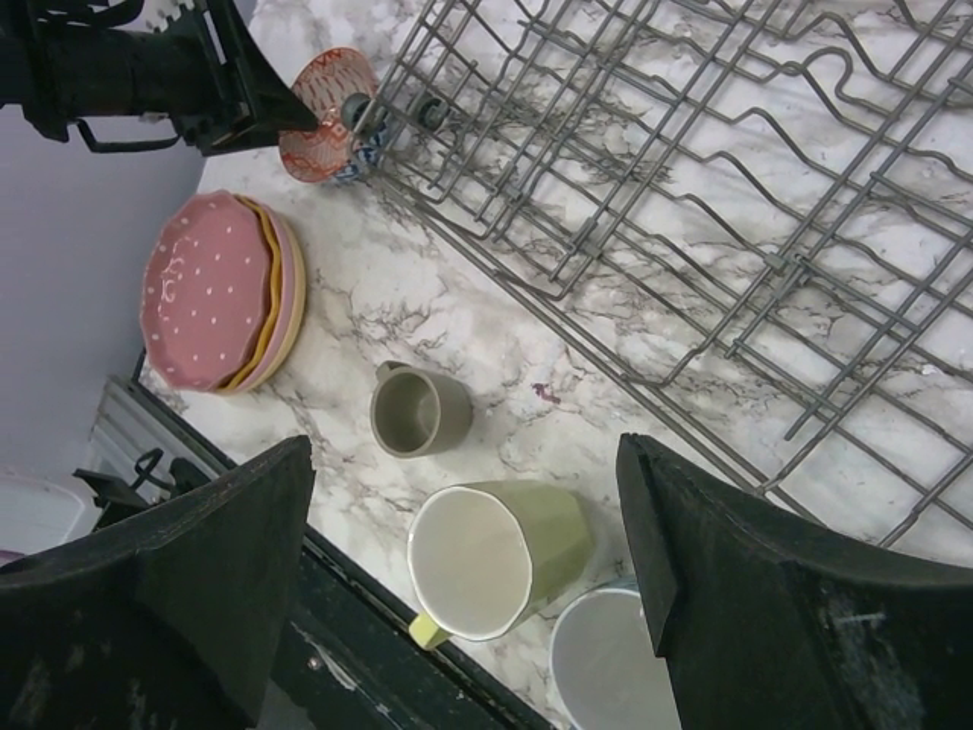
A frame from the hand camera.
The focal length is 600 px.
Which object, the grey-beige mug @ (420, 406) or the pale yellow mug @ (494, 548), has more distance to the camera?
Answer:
The grey-beige mug
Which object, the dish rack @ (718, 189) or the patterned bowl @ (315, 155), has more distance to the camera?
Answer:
The patterned bowl
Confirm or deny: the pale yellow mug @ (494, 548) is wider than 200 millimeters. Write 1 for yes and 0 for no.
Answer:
0
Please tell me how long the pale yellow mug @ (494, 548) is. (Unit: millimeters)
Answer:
Around 118 millimeters
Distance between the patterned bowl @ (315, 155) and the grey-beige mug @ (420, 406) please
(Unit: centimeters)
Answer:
Around 25.5 centimeters
